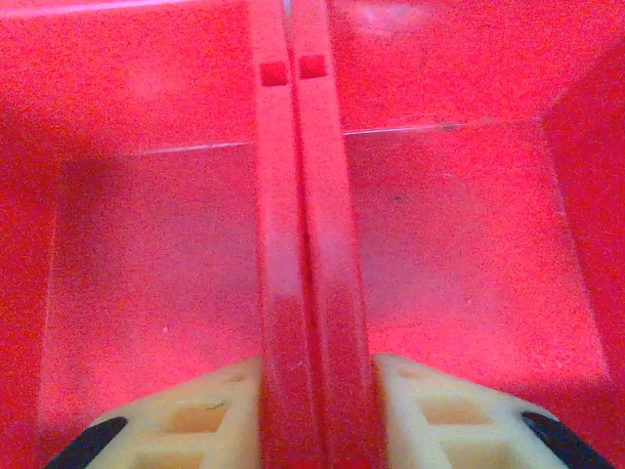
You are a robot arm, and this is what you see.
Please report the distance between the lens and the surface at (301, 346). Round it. around 7 cm
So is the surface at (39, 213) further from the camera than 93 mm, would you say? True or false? true
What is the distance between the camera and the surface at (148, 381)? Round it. around 15 cm
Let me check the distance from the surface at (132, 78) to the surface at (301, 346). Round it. around 12 cm
